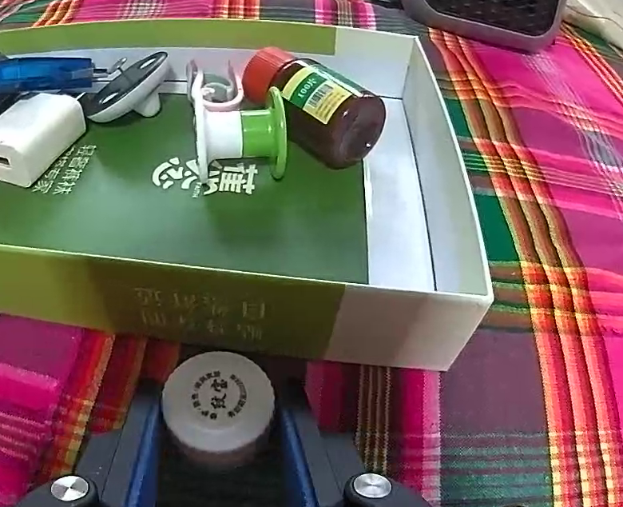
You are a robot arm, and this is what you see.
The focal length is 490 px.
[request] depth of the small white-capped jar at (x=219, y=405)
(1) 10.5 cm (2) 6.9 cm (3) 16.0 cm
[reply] (1)
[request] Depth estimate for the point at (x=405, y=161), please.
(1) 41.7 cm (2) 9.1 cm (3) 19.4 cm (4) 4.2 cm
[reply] (3)
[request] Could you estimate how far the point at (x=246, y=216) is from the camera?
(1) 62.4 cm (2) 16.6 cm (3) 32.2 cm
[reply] (2)
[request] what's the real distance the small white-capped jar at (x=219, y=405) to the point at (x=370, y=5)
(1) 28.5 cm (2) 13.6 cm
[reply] (1)
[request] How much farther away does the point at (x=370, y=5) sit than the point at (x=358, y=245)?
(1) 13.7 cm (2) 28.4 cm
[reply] (1)
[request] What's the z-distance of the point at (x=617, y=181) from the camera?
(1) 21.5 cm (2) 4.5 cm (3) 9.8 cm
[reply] (1)
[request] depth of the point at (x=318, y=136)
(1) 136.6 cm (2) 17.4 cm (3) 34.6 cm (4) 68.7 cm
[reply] (2)
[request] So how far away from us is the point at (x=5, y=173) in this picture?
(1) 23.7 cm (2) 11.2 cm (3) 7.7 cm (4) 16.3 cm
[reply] (4)
